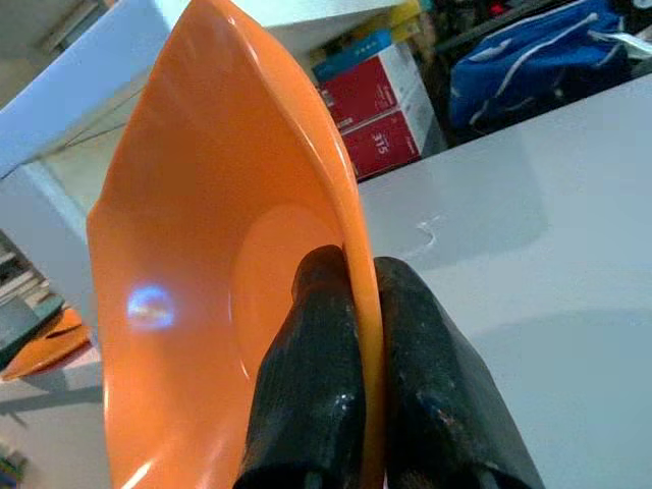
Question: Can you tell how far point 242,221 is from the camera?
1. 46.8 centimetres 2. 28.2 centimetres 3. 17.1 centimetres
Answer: 3. 17.1 centimetres

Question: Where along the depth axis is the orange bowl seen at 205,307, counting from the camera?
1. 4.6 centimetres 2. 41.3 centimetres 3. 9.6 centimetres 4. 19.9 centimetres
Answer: 4. 19.9 centimetres

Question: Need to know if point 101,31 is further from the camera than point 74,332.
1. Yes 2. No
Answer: 2. No

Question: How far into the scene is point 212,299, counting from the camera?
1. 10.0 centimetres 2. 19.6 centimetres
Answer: 2. 19.6 centimetres

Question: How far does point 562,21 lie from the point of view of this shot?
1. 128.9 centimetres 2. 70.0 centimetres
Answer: 2. 70.0 centimetres

